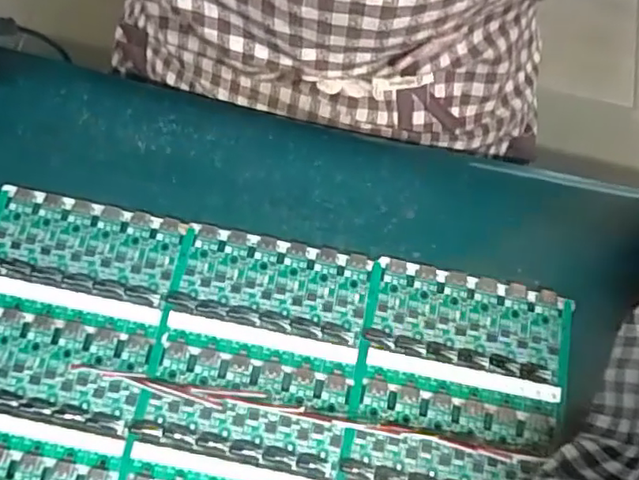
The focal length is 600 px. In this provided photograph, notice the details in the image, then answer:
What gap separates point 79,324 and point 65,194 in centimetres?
7.1

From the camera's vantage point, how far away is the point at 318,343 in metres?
0.300

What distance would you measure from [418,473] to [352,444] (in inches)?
1.33

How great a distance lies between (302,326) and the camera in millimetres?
303

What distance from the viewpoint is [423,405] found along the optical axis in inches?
11.72

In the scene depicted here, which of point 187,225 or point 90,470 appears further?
point 187,225

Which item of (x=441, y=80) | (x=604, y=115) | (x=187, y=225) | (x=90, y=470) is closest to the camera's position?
(x=90, y=470)

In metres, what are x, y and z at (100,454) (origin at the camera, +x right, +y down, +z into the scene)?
(-0.103, 0.101, 0.280)

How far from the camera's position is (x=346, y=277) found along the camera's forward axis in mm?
314

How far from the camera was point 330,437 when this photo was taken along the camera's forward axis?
0.291 metres

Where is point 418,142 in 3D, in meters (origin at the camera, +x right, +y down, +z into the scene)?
(0.063, -0.062, 0.383)

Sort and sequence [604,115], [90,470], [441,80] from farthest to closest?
[604,115]
[441,80]
[90,470]

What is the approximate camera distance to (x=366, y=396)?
0.298 metres

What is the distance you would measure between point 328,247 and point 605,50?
1146 mm

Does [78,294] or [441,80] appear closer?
[78,294]

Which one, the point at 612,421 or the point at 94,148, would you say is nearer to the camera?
the point at 612,421

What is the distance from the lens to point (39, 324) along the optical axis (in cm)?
29.7

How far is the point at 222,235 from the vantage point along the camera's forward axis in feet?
1.042

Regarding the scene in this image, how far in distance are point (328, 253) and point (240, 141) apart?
0.082 meters

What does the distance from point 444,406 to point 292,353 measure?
0.262 feet

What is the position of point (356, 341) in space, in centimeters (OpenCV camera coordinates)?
(1.9, 5.1, 30.3)

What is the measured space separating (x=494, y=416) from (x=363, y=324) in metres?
0.078

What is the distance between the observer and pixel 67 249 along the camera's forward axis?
1.015 ft
